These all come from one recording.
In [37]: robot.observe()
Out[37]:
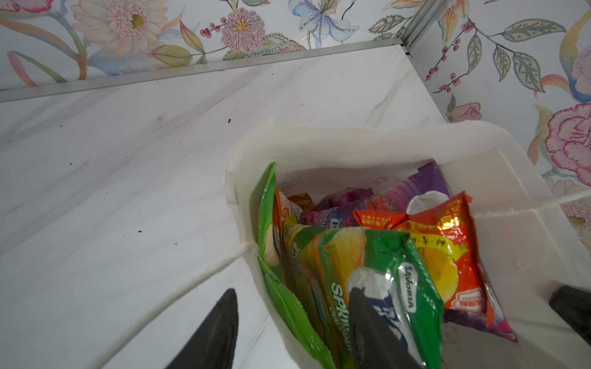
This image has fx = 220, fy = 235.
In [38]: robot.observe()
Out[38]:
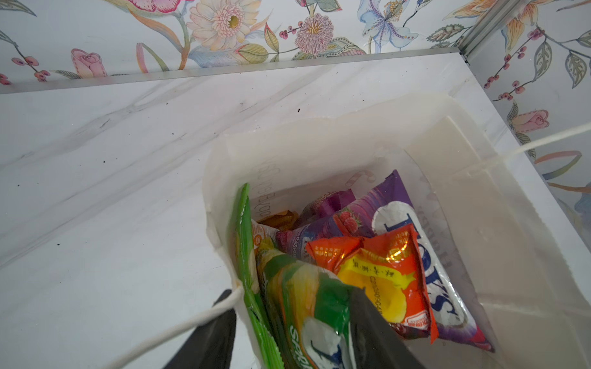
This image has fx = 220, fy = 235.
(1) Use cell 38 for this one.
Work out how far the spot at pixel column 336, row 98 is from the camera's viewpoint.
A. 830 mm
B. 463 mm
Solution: B
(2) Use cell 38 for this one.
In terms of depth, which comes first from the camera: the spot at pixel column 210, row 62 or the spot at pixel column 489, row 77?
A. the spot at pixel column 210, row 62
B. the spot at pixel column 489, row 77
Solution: A
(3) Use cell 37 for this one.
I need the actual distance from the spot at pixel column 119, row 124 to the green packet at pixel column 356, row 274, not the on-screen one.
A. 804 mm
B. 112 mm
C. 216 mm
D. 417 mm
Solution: D
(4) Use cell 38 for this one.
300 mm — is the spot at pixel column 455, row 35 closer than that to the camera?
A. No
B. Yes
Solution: A
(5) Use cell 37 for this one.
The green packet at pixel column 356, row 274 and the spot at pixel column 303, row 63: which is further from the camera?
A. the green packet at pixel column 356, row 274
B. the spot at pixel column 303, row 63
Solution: B
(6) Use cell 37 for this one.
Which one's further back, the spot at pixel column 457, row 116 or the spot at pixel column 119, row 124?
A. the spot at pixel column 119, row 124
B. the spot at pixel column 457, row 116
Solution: B
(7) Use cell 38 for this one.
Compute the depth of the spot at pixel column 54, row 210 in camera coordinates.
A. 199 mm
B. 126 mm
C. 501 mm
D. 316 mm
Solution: D
